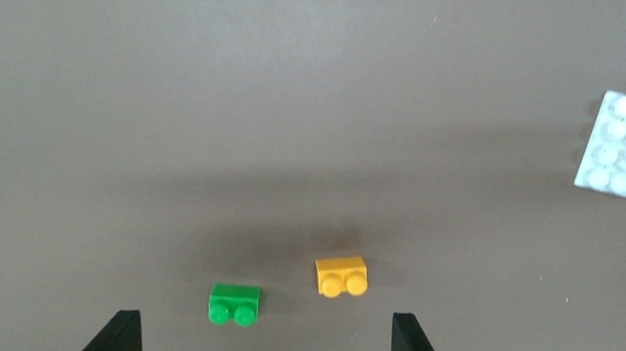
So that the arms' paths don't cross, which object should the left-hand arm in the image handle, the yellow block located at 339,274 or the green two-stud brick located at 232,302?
the green two-stud brick
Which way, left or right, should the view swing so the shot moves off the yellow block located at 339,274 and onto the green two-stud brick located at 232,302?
left
